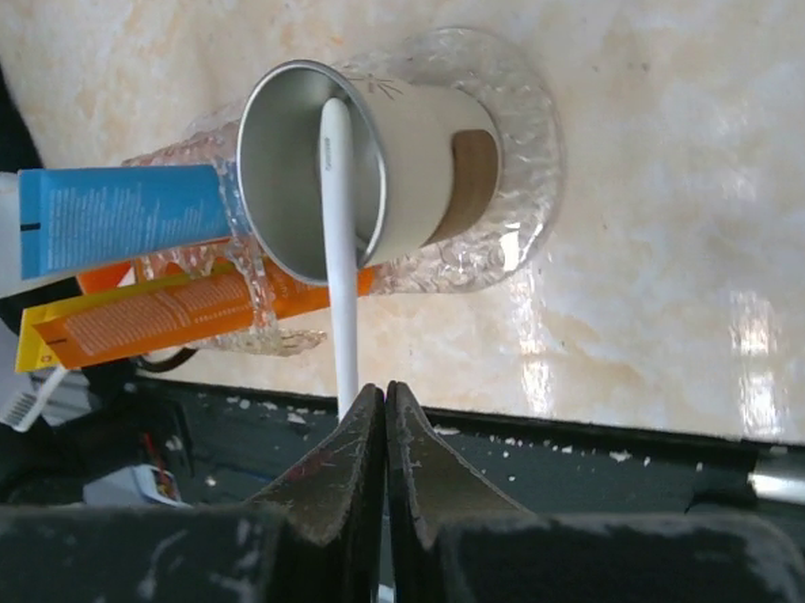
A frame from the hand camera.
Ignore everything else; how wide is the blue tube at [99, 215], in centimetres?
~3.6 cm.
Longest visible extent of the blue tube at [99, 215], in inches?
~2.9 in.
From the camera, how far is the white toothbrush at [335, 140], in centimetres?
~22.0 cm.
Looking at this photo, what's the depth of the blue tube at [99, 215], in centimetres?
~21.7 cm.
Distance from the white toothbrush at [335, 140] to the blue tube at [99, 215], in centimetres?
~9.2 cm.
